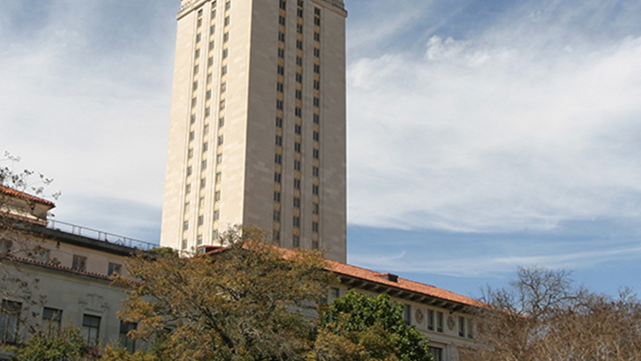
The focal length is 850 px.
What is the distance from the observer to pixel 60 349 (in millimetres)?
39603

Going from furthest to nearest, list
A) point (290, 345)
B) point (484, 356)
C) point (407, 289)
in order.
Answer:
point (407, 289), point (484, 356), point (290, 345)

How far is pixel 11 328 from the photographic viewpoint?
4582 centimetres

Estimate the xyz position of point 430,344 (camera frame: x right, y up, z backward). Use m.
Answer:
(8.21, -12.35, -65.09)

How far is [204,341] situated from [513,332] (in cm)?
1982

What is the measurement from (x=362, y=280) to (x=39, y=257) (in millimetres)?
23011

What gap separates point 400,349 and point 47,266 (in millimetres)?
20199

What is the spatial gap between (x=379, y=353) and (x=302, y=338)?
4.79 meters

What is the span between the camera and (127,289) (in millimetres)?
47291

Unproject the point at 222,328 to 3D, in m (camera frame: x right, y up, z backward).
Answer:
(-4.34, -6.50, -37.21)

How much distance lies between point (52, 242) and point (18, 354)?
44.0 ft

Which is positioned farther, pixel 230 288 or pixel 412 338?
pixel 412 338

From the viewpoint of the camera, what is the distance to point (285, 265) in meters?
39.8

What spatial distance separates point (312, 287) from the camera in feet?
129

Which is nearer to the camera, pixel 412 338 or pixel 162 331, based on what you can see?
pixel 162 331

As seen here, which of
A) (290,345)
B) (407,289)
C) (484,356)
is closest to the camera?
(290,345)

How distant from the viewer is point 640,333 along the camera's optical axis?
132 ft

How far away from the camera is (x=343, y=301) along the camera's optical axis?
48378 mm

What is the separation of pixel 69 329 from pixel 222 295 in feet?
30.1

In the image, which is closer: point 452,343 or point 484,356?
point 484,356

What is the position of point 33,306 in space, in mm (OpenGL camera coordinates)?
(-15924, -7008, -46277)

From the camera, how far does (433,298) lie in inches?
2602

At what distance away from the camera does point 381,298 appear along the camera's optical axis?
4826 cm
